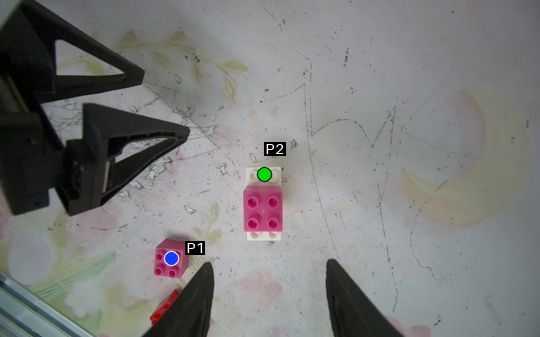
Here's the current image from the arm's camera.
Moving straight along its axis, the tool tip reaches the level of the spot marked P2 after 3.3 inches.
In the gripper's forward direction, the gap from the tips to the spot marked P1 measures 3.3 inches.
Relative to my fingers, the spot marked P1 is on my left.
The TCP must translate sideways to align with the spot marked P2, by 0.2 inches left.
